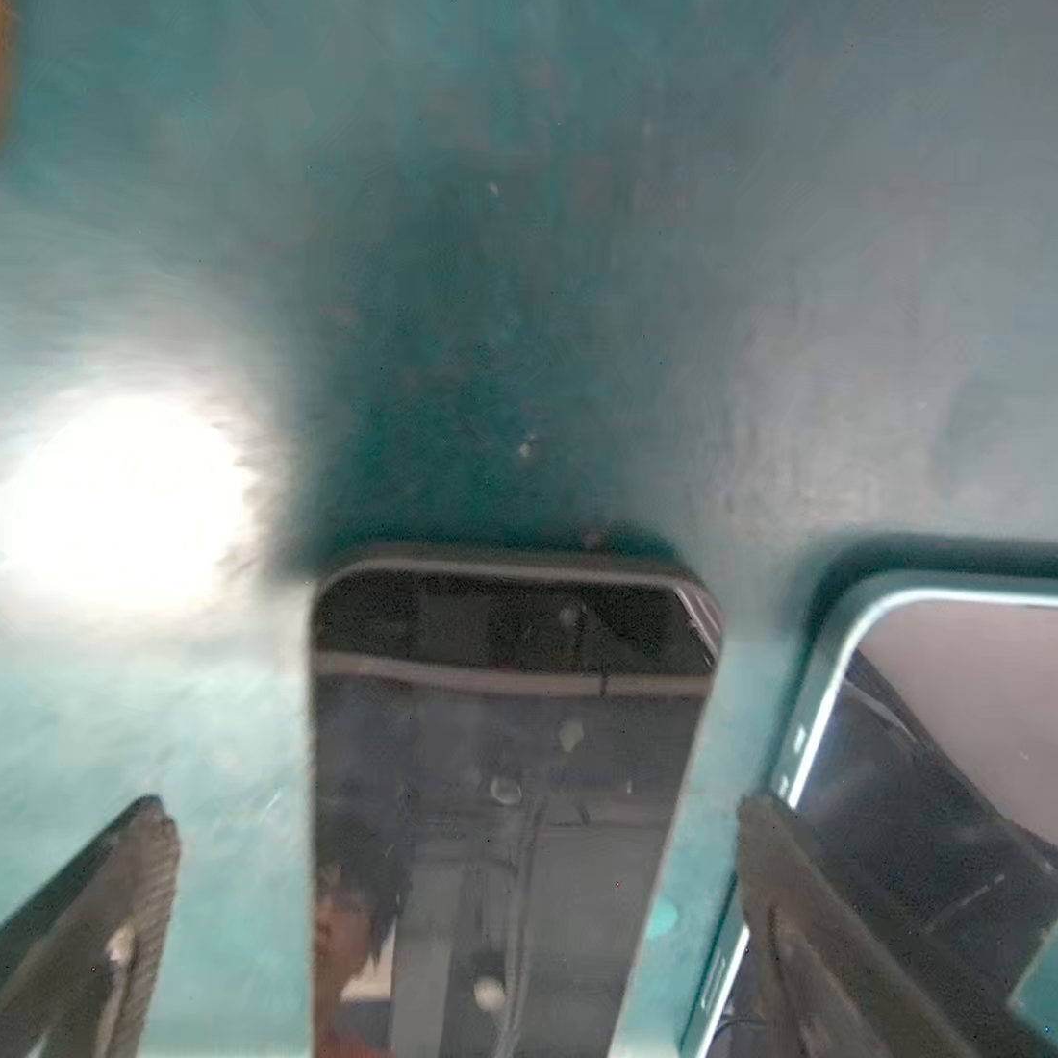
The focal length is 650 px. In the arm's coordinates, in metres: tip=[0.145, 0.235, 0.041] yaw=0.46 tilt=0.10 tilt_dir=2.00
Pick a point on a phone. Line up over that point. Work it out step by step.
Phone: pixel (514, 679)
Where the gripper would land: (448, 699)
Error right in the image ≈ 0.012 m
Error up in the image ≈ 0.004 m
Image right, in the arm's axes = (cos(yaw), sin(yaw)) = (cos(0.46), sin(0.46)) = (0.896, 0.444)
Image up, in the arm's axes = (-sin(yaw), cos(yaw)) = (-0.444, 0.896)
Move = error right · image right + error up · image up = 0.012 · (0.896, 0.444) + 0.004 · (-0.444, 0.896) = (0.009, 0.009) m
New position = tip + move = (0.145, 0.235) + (0.009, 0.009) = (0.154, 0.244) m
Distance to move = √(0.009² + 0.009²) = 0.013 m
Lined up to begin with (within 0.02 m)? 0.013 < 0.02, so yes
